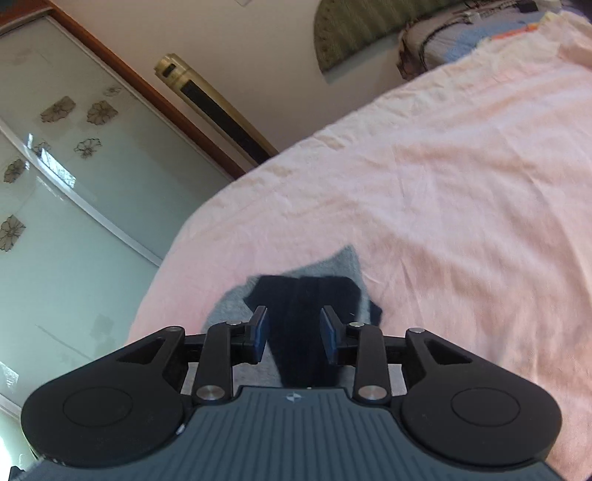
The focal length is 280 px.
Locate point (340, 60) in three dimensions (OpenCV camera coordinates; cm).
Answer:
(20.4, -81.1, 97.4)

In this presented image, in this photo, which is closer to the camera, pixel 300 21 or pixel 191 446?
pixel 191 446

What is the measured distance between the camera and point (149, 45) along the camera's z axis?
38.50 inches

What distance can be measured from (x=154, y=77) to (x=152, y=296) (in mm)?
1220

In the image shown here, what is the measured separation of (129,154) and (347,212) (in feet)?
3.817

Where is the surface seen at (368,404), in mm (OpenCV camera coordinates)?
(17, 36, 54)

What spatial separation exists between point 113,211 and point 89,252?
206 mm

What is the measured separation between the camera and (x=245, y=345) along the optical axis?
8.8cm

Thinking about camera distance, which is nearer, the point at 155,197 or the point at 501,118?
the point at 501,118

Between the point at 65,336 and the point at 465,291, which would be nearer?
the point at 465,291

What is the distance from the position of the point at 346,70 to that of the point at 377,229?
1.090 metres

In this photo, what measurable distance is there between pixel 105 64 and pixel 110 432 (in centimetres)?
174.3

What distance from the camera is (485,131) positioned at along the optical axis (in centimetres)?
21.8

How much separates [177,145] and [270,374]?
1402mm

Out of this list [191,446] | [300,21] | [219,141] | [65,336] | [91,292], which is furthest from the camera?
[219,141]

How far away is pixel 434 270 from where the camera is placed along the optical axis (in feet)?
0.625

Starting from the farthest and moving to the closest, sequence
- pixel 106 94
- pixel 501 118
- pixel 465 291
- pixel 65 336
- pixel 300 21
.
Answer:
pixel 106 94 > pixel 300 21 > pixel 65 336 > pixel 501 118 > pixel 465 291

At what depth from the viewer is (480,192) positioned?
0.193m

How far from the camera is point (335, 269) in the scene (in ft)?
0.803

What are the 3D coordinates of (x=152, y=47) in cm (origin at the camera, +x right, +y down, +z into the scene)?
(-72.6, -103.0, 98.9)

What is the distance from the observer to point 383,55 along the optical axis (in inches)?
36.57

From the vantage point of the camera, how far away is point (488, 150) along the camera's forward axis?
0.204m

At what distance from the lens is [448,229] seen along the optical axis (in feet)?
0.658
